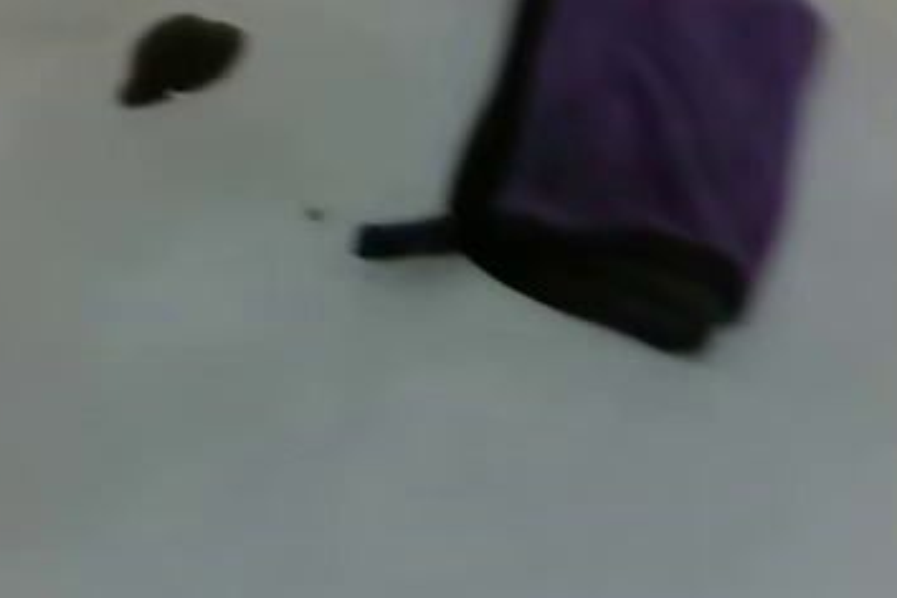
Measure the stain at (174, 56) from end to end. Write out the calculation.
True size: about 4.2 cm
Edges: (130, 72), (243, 34)
Apparent size = sqrt((243 - 130)^2 + (72 - 34)^2) = 119 px
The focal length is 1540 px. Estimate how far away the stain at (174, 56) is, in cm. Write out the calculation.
Distance = focal length * true size / apparent size = 1540 * 4.2 / 119 = 54.4 cm
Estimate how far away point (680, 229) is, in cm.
48.1
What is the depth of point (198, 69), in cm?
54.0
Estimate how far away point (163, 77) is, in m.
0.540
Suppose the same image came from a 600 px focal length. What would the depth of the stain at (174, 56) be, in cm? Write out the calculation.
Distance = focal length * true size / apparent size = 600 * 4.2 / 119 = 21.2 cm
